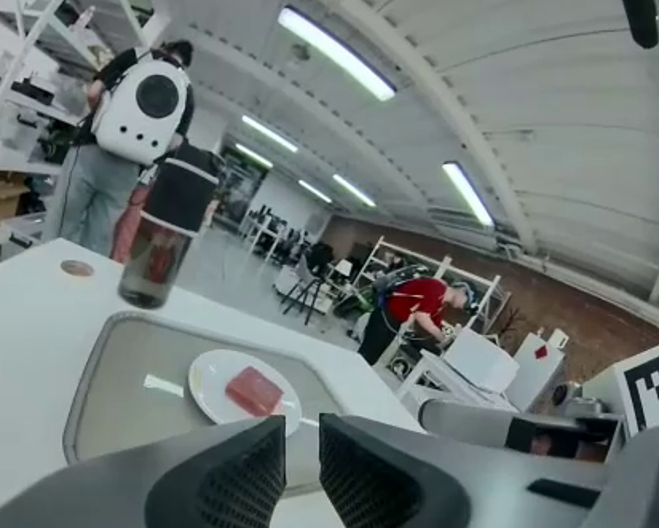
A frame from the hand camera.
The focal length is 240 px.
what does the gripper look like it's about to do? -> it seems to be reaching toward the plate on the tray, maybe to pick up what's on it.
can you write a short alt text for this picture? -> a wrist camera view of a gripper over a white table in a busy workshop, with people working in the background.
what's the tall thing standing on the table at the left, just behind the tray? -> it's a see-through container, like a bottle or tumbler, with a dark top.
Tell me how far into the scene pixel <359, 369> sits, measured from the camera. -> 0.60 metres
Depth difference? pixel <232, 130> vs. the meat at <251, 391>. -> 4.41 metres
